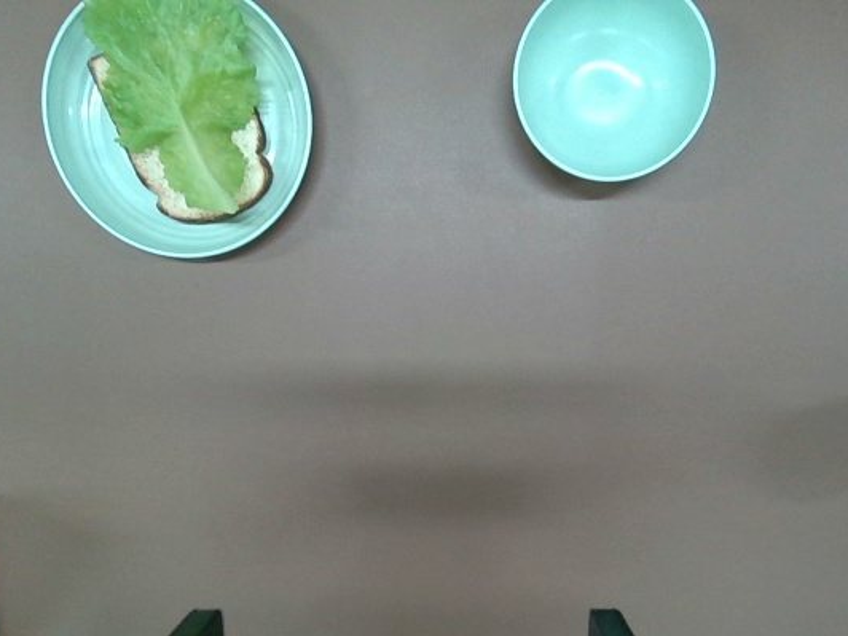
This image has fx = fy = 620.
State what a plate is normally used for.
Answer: A plate is normally used for serving and eating food.
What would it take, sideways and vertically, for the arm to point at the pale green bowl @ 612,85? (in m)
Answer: right: 0.131 m and up: 0.259 m
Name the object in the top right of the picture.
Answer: It is an empty mint-green bowl.
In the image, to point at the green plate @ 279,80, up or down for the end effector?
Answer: up
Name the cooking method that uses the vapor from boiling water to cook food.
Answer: Steaming
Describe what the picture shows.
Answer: A lettuce leaf rests on a slice of bread on a mint-green plate, with an empty matching bowl on a plain grayish-brown surface and two dark gripper tips at the bottom edge.
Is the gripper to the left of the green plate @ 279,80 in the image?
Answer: no
